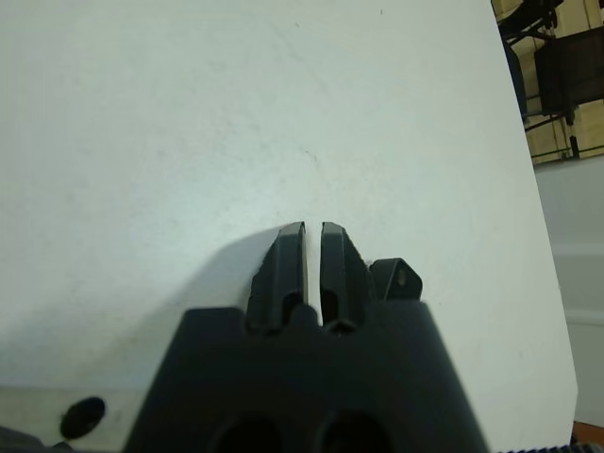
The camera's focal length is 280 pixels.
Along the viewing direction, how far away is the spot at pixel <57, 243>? Approximately 6.9 centimetres.
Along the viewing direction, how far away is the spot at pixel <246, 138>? Approximately 10.5 centimetres.
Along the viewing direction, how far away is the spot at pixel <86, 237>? Approximately 7.3 centimetres.
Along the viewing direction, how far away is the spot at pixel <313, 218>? Approximately 12.4 centimetres.
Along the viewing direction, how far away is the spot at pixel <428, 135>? Approximately 20.1 centimetres.
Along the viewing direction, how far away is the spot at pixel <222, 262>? Approximately 9.6 centimetres.
